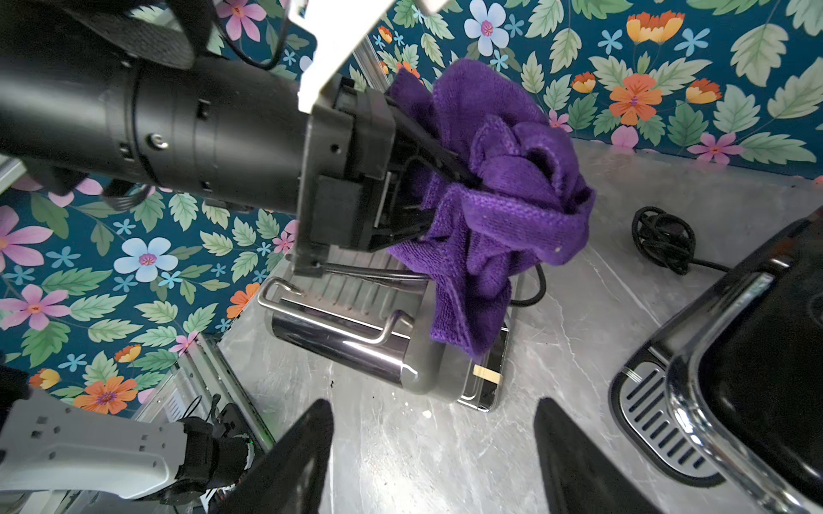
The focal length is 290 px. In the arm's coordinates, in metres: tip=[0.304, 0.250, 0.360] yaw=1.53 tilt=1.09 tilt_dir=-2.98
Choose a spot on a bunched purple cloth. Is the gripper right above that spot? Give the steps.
Bunched purple cloth: pixel (503, 195)
Spot straight below the gripper: (523, 449)
Error right in the picture ≈ 0.036 m (measured parallel to the ground, though from here the point appears left of the landing spot)
Error up in the picture ≈ 0.083 m
Picture right, in the arm's axes = (cos(yaw), sin(yaw)) = (cos(1.53), sin(1.53)) = (0.041, 0.999)
Picture up, in the arm's axes = (-sin(yaw), cos(yaw)) = (-0.999, 0.041)
Move = error right × picture right + error up × picture up = 0.036 × (0.041, 0.999) + 0.083 × (-0.999, 0.041) = (-0.081, 0.039) m
Goal = tip + move = (0.304, 0.250) + (-0.081, 0.039) = (0.223, 0.289) m
Distance to move = √((-0.081)² + 0.039²) = 0.090 m
Lined up (within 0.02 m)? 0.090 ≥ 0.02, so no
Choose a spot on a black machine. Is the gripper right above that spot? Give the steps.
Black machine: pixel (756, 356)
Spot straight below the gripper: (523, 449)
Error right in the picture ≈ 0.149 m
Error up in the picture ≈ 0.034 m
Picture right, in the arm's axes = (cos(yaw), sin(yaw)) = (cos(1.53), sin(1.53)) = (0.041, 0.999)
Picture up, in the arm's axes = (-sin(yaw), cos(yaw)) = (-0.999, 0.041)
Move = error right × picture right + error up × picture up = 0.149 × (0.041, 0.999) + 0.034 × (-0.999, 0.041) = (-0.028, 0.150) m
Goal = tip + move = (0.304, 0.250) + (-0.028, 0.150) = (0.276, 0.400) m
Distance to move = √((-0.028)² + 0.150²) = 0.153 m
Lined up (within 0.02 m)? 0.153 ≥ 0.02, so no
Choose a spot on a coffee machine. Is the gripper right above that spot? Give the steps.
Coffee machine: pixel (356, 339)
Spot straight below the gripper: (523, 449)
Error right in the picture ≈ -0.082 m
Error up in the picture ≈ 0.056 m
Picture right, in the arm's axes = (cos(yaw), sin(yaw)) = (cos(1.53), sin(1.53)) = (0.041, 0.999)
Picture up, in the arm's axes = (-sin(yaw), cos(yaw)) = (-0.999, 0.041)
Move = error right × picture right + error up × picture up = -0.082 × (0.041, 0.999) + 0.056 × (-0.999, 0.041) = (-0.059, -0.080) m
Goal = tip + move = (0.304, 0.250) + (-0.059, -0.080) = (0.245, 0.170) m
Distance to move = √((-0.059)² + (-0.080)²) = 0.099 m
Lined up (within 0.02 m)? 0.099 ≥ 0.02, so no
